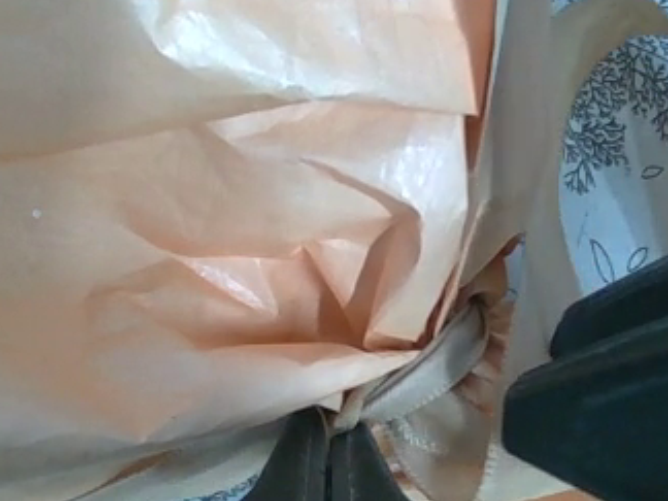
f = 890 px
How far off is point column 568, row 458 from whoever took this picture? It's about 0.116 m away.
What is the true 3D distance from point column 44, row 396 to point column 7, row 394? Looks like 0.004 m.
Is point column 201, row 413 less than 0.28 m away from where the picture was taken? yes
